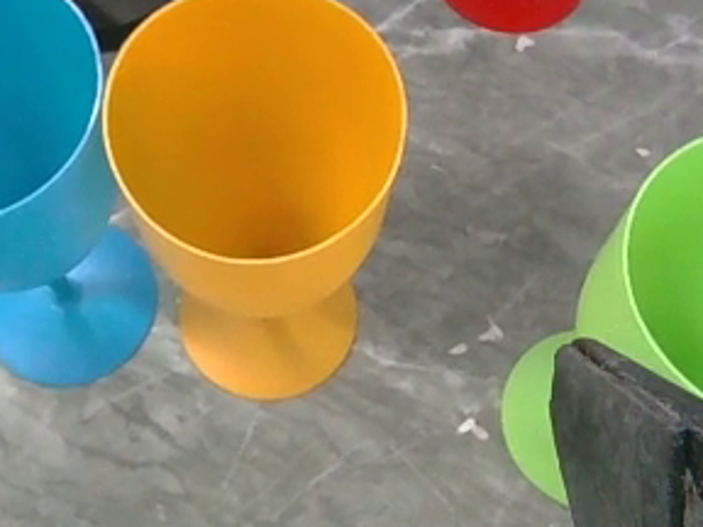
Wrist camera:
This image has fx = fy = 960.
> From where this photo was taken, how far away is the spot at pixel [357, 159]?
Close to 307 millimeters.
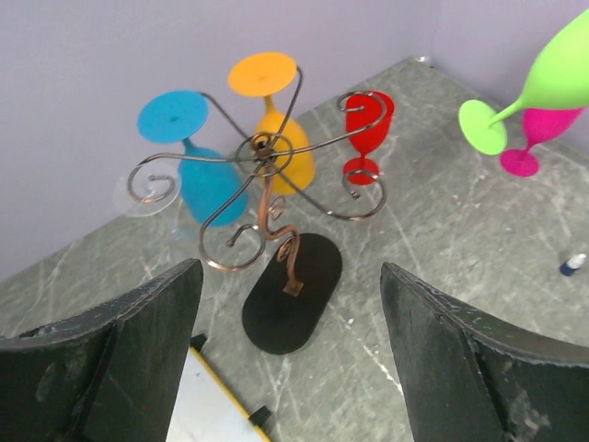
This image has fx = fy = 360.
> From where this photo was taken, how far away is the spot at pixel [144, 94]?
Close to 599 millimeters.
